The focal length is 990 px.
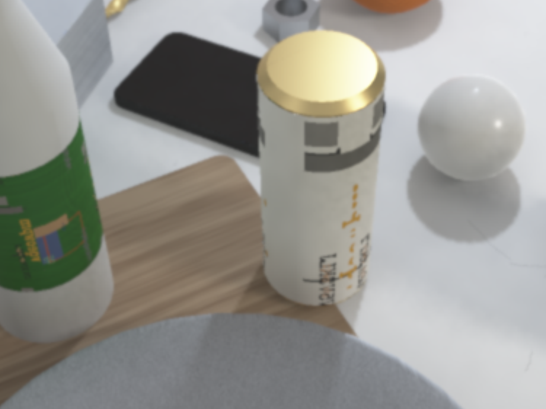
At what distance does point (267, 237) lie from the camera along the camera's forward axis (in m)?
0.469

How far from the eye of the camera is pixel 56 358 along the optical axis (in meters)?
0.471

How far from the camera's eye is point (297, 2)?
2.074ft

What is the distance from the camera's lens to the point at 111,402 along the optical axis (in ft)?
1.444

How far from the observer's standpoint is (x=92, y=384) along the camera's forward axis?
1.448ft

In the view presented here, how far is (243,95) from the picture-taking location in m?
0.581

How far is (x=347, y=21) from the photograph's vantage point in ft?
2.099

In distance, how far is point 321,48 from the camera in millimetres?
412
